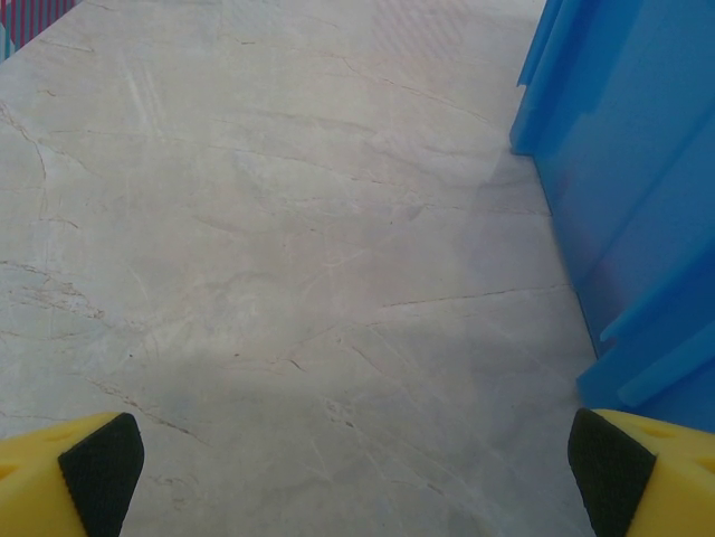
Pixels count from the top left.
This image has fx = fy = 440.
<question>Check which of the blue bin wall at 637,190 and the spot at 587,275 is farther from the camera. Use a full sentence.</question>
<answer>Ranking the blue bin wall at 637,190 and the spot at 587,275 by depth, the farther comes out as the spot at 587,275.</answer>
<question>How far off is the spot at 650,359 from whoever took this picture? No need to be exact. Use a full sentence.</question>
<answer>Relative to the camera, the spot at 650,359 sits at a depth of 116 mm.</answer>
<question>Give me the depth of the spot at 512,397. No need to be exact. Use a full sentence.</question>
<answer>From the look of it, the spot at 512,397 is 149 mm from the camera.</answer>
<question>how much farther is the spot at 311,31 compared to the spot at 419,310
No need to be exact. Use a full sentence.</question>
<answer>The camera's distance to the spot at 311,31 is greater than its distance to the spot at 419,310 by 130 mm.</answer>
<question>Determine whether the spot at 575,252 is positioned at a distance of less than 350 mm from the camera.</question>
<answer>Yes.</answer>
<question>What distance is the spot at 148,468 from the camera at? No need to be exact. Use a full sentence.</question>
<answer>Looking through the camera, the spot at 148,468 is about 131 mm away.</answer>
